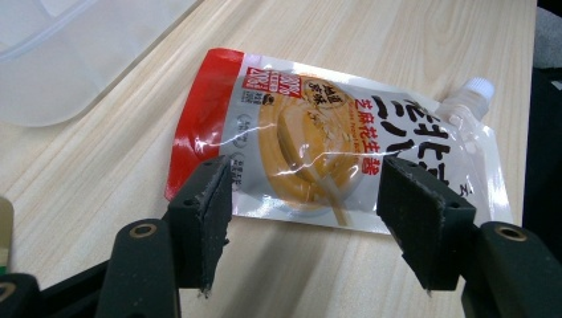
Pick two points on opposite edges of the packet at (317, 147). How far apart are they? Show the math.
True span ≈ 14.5 cm
Edge pixels: (179, 122), (477, 176)
Apparent span = √((477 − 179)² + (176 − 122)²) = 303 px
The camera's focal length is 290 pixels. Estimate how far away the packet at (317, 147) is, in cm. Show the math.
Distance from the camera = focal length × true span / apparent span = 290 × 14.5 / 303 = 13.9 cm
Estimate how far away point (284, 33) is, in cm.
18.2
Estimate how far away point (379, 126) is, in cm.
14.0
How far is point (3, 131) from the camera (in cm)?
13.1
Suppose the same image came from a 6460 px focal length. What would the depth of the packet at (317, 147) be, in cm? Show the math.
Distance from the camera = focal length × true span / apparent span = 6460 × 14.5 / 303 = 309.1 cm
